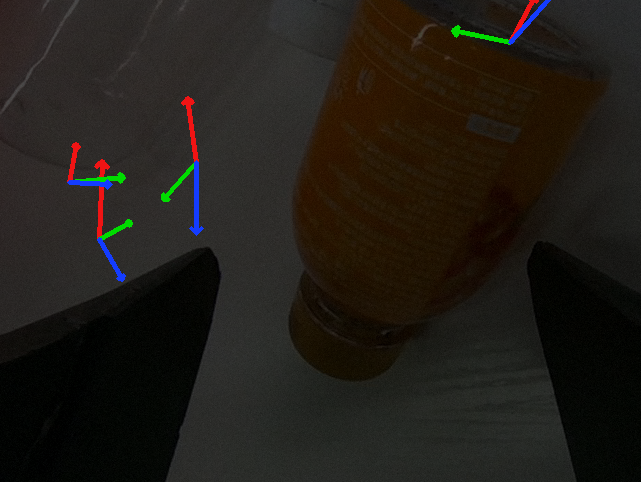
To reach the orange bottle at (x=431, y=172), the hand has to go right.
